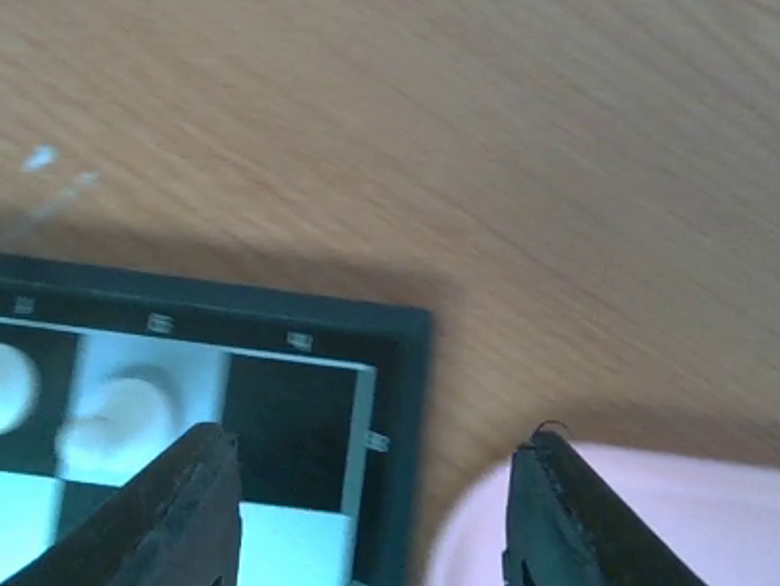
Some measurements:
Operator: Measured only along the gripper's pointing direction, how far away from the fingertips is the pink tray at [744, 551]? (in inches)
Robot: 2.2 inches
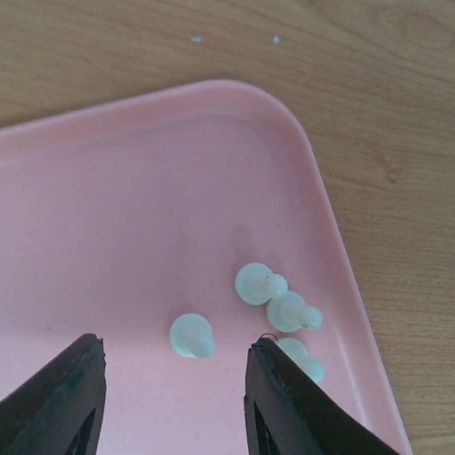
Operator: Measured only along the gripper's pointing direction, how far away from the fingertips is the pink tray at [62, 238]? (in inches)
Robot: 1.8 inches
